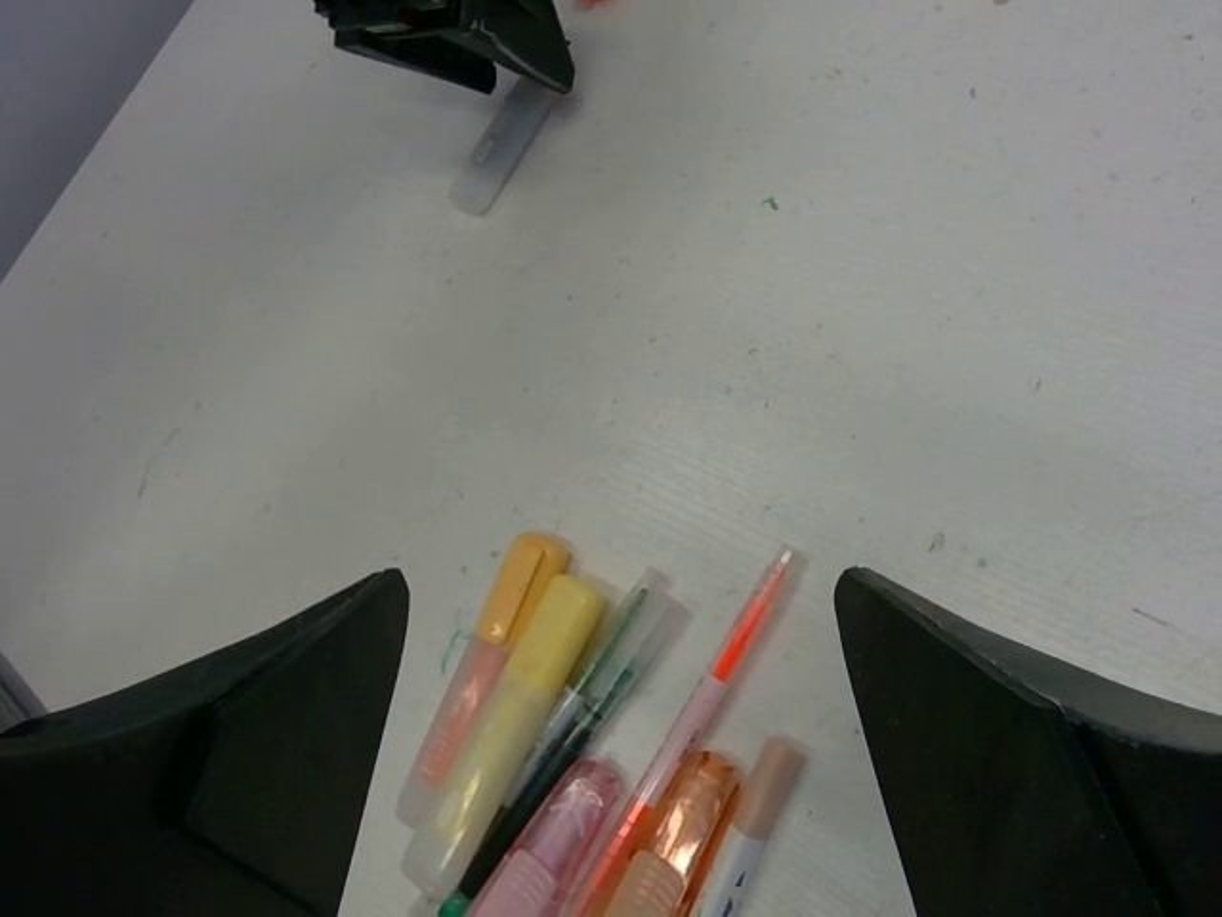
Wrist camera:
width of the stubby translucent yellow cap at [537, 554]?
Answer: 1.8 centimeters
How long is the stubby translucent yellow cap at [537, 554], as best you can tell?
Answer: 4.7 centimeters
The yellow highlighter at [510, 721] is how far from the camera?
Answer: 26.7 centimeters
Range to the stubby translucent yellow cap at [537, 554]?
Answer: 28.6 centimeters
